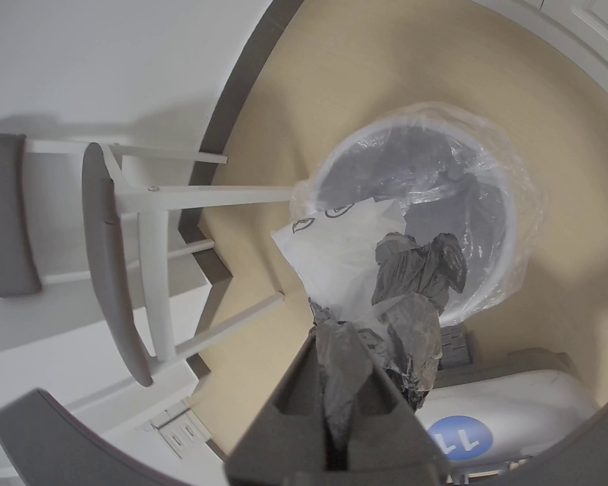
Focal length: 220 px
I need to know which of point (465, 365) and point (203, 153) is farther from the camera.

Point (203, 153).

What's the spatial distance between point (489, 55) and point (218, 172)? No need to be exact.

~34in.

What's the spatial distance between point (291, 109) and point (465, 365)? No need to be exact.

~27in.

